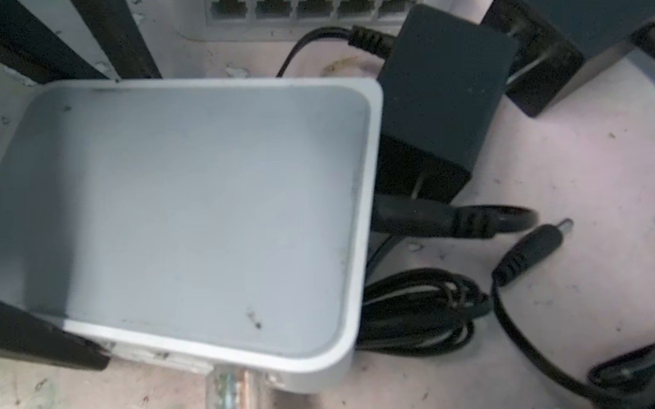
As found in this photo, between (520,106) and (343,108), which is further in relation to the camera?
(520,106)

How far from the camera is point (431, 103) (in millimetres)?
134

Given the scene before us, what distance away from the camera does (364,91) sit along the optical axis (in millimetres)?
111

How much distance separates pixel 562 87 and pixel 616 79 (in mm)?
42

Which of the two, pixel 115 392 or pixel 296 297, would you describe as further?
pixel 115 392

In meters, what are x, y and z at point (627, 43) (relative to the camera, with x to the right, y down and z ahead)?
(0.092, -0.046, 0.168)

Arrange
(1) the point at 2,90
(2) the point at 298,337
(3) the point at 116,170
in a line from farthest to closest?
(1) the point at 2,90, (3) the point at 116,170, (2) the point at 298,337

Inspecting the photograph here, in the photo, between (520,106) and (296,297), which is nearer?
(296,297)

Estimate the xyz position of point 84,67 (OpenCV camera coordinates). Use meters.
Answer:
(-0.077, -0.041, 0.128)

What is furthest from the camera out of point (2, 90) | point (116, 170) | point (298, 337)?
point (2, 90)

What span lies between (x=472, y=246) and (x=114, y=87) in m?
0.118

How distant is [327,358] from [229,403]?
2.3 centimetres

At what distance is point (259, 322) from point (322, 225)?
0.95 inches

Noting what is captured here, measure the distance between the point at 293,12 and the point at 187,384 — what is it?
12.6cm

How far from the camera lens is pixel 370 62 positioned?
0.174 metres

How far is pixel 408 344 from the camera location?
116 mm

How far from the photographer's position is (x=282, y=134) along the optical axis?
104 mm

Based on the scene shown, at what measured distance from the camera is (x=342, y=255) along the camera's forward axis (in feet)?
0.288

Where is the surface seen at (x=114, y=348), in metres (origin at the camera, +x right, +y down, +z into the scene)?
(-0.048, 0.031, 0.085)

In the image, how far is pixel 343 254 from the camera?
3.46 inches

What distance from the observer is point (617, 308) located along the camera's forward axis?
0.144m

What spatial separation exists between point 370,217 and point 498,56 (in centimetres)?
7.2

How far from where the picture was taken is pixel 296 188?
0.096m
